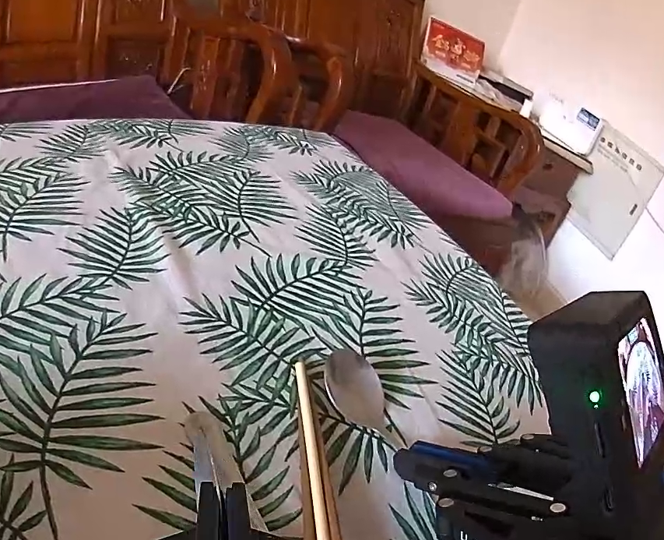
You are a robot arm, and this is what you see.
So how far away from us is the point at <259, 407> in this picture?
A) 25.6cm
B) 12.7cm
A
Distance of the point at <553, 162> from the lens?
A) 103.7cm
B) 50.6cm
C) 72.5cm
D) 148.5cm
D
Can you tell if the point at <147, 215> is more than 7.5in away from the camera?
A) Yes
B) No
A
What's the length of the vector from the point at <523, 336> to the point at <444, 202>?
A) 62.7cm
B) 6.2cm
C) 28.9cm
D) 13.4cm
A
